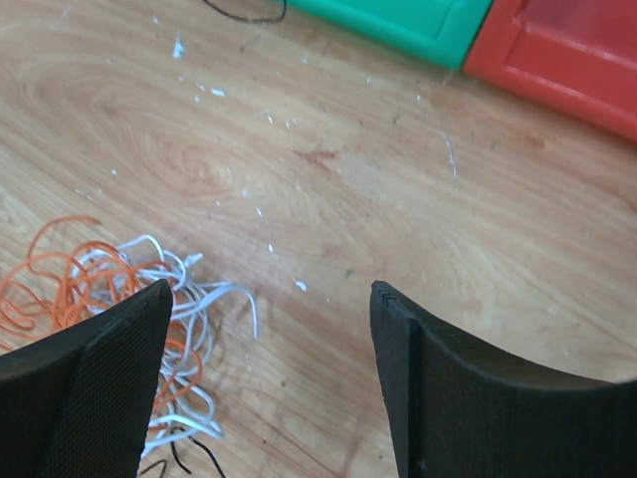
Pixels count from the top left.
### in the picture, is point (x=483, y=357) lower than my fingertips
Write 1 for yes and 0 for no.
1

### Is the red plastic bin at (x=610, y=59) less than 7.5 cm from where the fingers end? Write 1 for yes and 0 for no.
0

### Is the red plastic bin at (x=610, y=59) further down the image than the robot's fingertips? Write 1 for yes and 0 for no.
0

